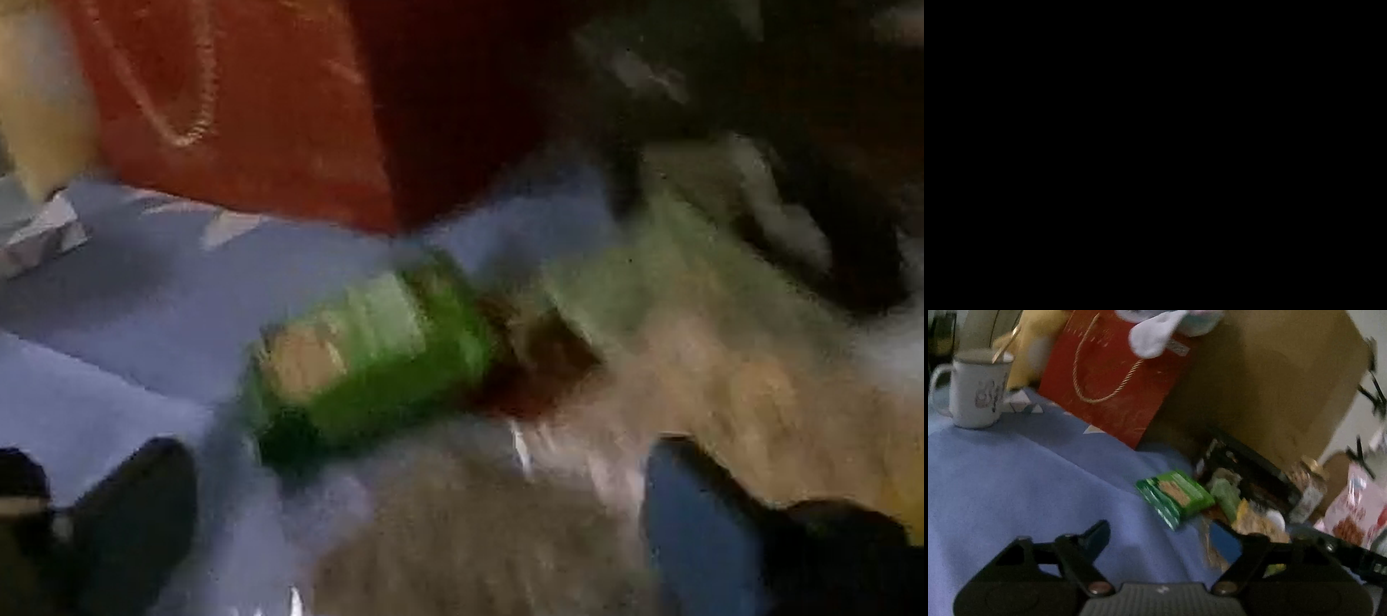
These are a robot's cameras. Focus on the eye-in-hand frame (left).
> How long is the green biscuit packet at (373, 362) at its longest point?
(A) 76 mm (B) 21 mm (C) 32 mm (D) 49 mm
A
